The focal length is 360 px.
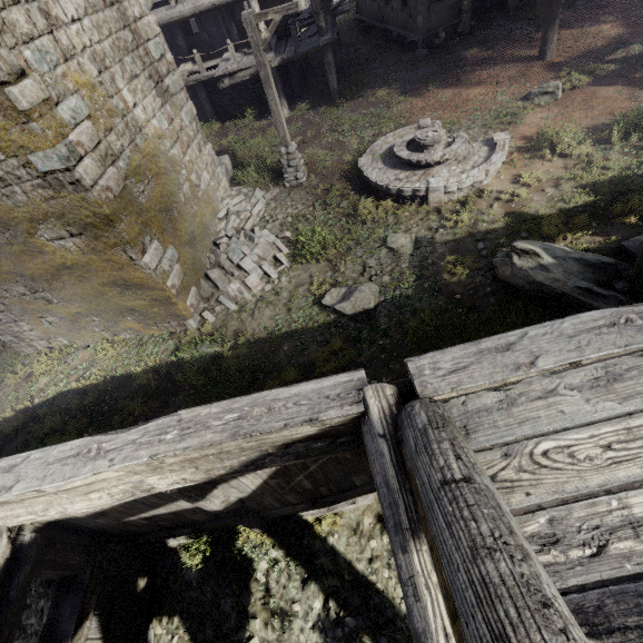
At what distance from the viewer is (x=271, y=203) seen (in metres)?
12.1

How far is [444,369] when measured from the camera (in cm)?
293

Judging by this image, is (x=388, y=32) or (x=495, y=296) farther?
(x=388, y=32)

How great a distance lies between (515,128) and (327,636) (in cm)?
1335

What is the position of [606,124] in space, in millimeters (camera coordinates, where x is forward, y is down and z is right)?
(9983, -5451, 7836)

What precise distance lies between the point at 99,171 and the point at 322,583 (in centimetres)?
809

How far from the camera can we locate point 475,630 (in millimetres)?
1330

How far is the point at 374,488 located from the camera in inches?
213

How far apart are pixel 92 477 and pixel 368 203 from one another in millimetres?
9380

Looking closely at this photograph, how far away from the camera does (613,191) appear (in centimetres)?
846

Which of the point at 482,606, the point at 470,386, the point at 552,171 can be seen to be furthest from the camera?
the point at 552,171

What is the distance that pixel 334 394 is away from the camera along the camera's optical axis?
301 centimetres

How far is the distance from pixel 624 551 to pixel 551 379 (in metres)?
1.09

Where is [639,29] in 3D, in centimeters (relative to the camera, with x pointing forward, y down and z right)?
(1267, -1026, 1111)

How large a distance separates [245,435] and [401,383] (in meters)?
1.47

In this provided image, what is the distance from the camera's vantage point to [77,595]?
4605 mm

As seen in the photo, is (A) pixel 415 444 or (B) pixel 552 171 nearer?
(A) pixel 415 444

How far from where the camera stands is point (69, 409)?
849 cm

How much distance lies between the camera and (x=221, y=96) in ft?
58.2

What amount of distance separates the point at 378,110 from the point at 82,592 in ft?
53.3

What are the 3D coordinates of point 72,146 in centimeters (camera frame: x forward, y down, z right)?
(595, -305, -433)

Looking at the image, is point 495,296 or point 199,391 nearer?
point 495,296

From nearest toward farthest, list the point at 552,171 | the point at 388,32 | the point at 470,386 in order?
the point at 470,386 → the point at 552,171 → the point at 388,32
